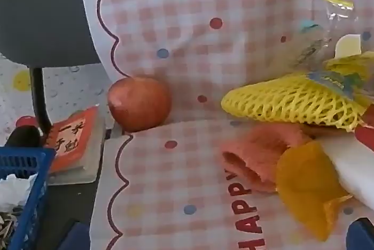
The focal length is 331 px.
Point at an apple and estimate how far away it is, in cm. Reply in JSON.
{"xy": [140, 103], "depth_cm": 39.8}
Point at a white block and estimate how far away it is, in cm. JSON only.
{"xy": [368, 177], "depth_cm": 27.6}
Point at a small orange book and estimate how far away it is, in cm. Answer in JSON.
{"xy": [75, 143], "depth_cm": 35.5}
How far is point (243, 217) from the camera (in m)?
0.29
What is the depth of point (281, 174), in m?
0.27
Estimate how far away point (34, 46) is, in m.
0.38
